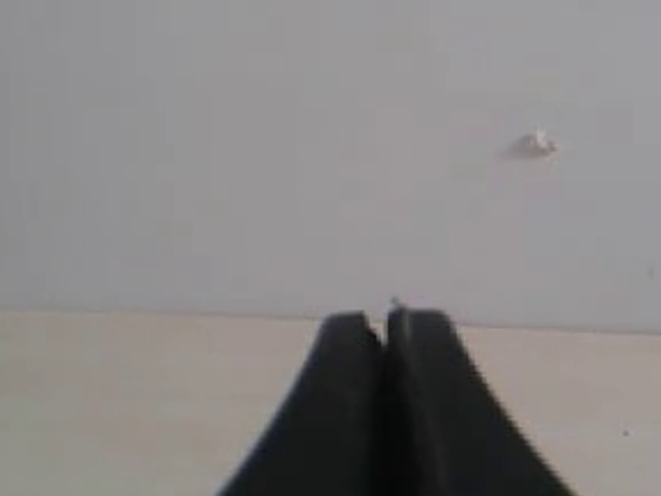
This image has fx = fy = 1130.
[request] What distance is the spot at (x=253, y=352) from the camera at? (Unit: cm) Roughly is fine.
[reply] Maybe 70 cm.
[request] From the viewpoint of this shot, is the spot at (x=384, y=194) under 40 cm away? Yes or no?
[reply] No
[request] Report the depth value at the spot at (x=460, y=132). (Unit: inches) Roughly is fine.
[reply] It's roughly 26 in from the lens.
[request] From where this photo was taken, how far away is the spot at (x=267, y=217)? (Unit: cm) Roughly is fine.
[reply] 69 cm from the camera.
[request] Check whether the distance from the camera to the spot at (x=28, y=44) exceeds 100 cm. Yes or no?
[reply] No
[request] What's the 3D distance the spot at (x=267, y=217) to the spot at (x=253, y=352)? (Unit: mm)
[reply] I'd say 82 mm.
